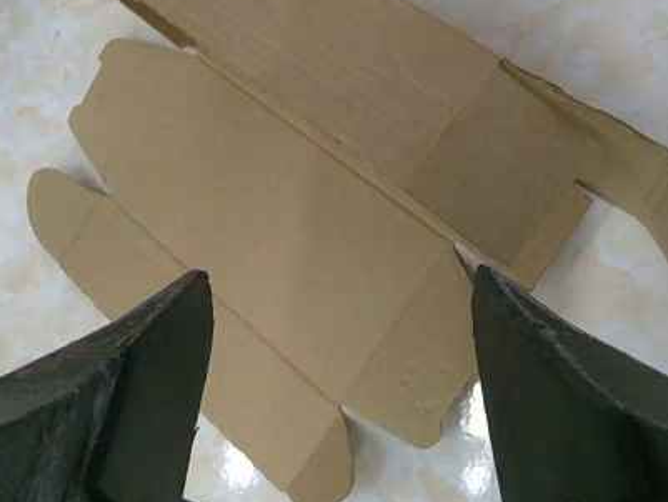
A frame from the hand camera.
Would a straight approach by the gripper come within 4 cm of the cardboard at 338,137?
yep
Will moving the gripper forward by 2.5 cm overshoot the cardboard at 338,137 at the fingertips?
nope
